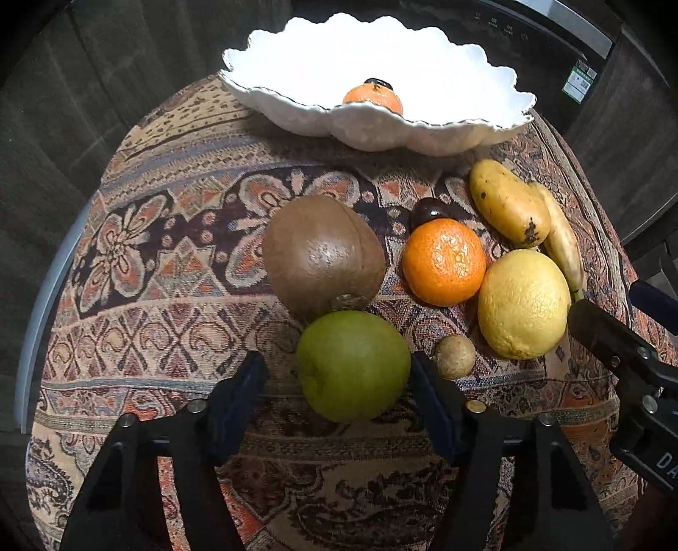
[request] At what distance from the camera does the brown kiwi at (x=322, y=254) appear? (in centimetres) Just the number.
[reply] 10.3
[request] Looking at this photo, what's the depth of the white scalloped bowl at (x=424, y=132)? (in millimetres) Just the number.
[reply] 121
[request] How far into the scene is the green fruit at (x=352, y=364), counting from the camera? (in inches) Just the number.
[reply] 3.5
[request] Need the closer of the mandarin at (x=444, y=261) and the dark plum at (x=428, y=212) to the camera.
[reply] mandarin
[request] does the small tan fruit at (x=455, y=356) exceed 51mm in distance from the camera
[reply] yes
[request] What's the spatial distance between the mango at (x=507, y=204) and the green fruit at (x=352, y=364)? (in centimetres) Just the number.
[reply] 13.7
